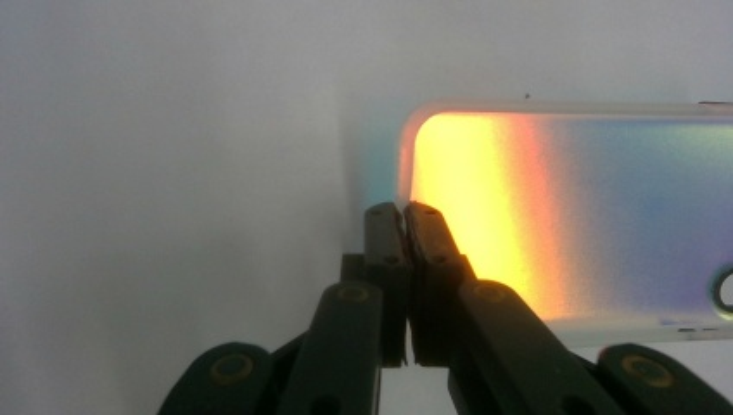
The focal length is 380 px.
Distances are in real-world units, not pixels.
Distance between the point at (438, 383) and the point at (521, 261) please -> ~7.2 centimeters
From the camera's point of view, which is nearer: the point at (414, 33) or the point at (438, 383)? -> the point at (414, 33)
How far is the point at (471, 159) from me, looking through this camera? -> About 9.7 centimeters.
What distance is there between the point at (89, 303) and the point at (471, 159)? -> Around 12.4 centimeters.
